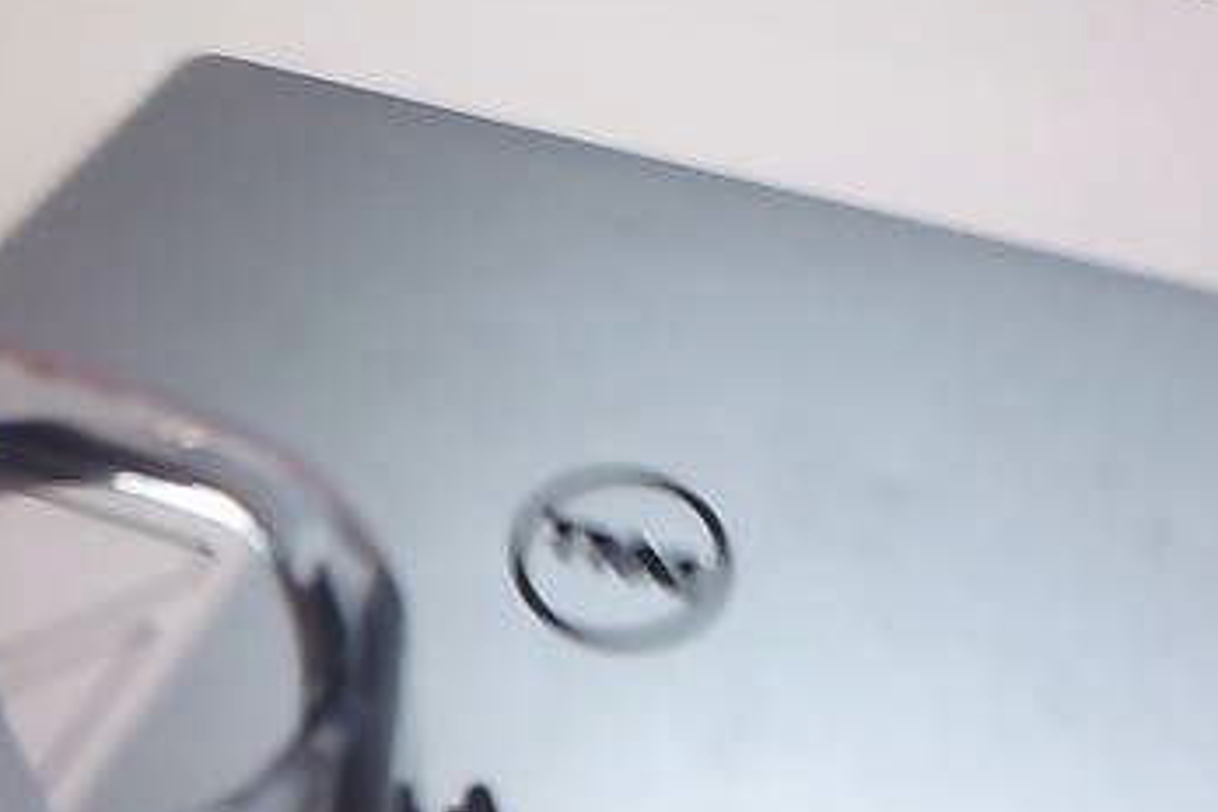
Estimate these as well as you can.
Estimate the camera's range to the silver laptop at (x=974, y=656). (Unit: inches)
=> 10.8 in.
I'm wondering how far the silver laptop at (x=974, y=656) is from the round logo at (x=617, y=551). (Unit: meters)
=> 0.065 m.
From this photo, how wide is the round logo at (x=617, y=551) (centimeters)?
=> 4.0 cm.
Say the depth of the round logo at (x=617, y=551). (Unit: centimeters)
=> 29.2 cm.
